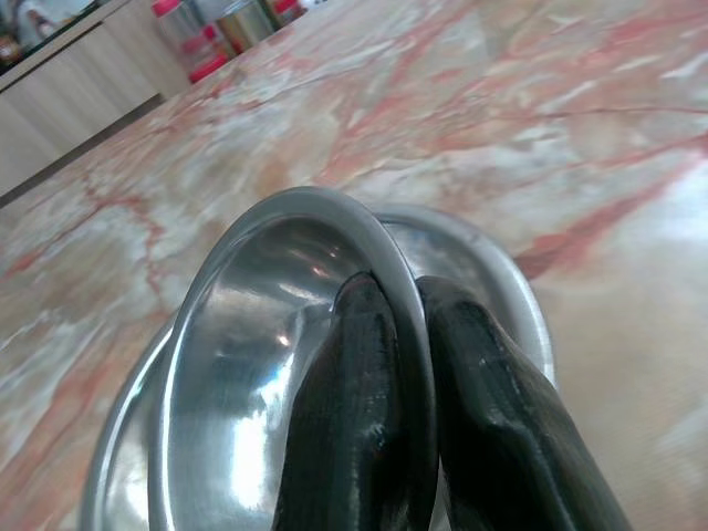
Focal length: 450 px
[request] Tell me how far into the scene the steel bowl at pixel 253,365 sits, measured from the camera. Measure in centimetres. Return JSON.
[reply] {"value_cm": 16.4}
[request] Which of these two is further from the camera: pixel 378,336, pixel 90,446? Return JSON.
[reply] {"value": "pixel 90,446"}
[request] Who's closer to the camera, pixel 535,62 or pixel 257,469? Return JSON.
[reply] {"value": "pixel 257,469"}
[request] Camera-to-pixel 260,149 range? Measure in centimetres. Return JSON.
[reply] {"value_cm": 42.9}
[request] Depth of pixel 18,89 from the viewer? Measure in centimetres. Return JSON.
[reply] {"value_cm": 84.5}
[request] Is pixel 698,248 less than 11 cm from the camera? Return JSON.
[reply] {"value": false}
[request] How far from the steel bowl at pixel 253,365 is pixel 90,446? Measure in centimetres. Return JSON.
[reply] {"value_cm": 15.8}
